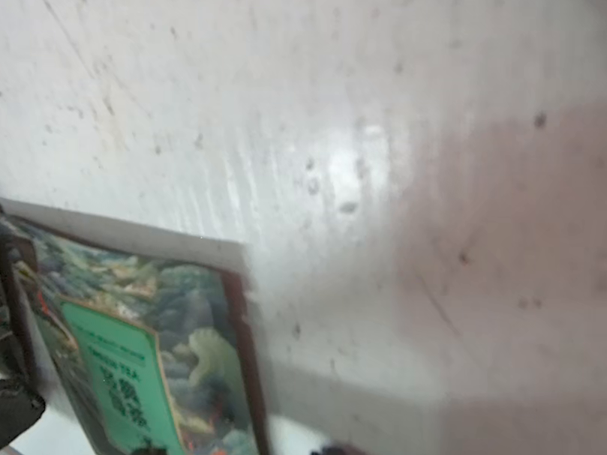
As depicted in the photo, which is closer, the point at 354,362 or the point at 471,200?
the point at 471,200

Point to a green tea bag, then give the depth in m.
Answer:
(160, 366), 0.115 m

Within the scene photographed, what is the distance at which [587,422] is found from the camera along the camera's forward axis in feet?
0.24

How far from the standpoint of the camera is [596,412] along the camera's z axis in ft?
0.23

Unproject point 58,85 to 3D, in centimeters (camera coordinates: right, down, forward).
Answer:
(-4.9, -2.6, 9.3)

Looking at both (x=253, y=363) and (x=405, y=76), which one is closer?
(x=405, y=76)

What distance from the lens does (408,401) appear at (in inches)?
3.40

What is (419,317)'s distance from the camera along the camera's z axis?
0.08m

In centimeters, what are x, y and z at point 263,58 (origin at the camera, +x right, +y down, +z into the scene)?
(-0.6, -2.2, 7.0)

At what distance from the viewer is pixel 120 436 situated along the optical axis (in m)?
0.14

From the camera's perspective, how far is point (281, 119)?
0.07 m

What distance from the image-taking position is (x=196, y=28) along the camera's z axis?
0.07m

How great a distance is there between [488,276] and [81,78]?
7.6 centimetres

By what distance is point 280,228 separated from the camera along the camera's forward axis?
83 mm

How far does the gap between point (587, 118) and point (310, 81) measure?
3.2cm

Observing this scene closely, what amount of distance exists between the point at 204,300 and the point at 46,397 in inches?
4.49

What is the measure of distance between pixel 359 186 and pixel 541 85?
1.00 inches
